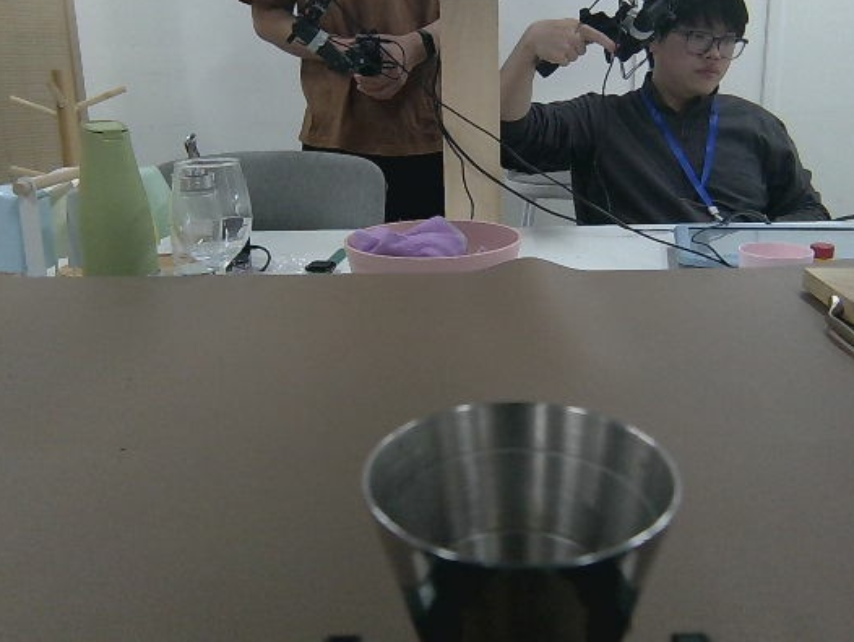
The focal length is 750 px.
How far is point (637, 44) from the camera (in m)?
1.254
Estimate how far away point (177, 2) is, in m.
2.395
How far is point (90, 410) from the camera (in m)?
0.409
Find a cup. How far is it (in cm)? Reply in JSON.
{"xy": [521, 516], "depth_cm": 13.5}
